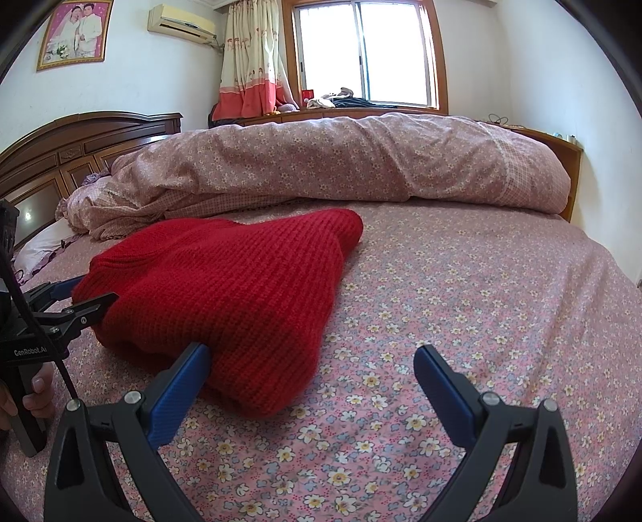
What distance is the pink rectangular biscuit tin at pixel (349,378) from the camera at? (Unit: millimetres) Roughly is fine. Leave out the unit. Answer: Pink rectangular biscuit tin not visible.
is the rolled quilt at pixel (341,161) further away than 300 millimetres from cam Answer: Yes.
